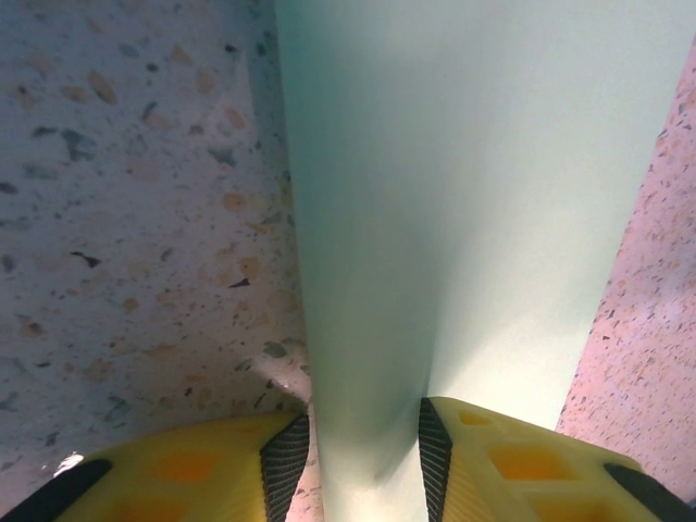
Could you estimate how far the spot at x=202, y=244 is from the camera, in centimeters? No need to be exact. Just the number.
6
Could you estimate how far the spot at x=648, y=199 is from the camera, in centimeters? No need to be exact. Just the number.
11
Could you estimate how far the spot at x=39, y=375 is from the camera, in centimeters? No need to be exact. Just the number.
6
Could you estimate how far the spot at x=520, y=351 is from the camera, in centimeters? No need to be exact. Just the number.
11
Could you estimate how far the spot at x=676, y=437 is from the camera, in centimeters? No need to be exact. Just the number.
22
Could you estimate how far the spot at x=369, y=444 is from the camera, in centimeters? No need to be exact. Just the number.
10
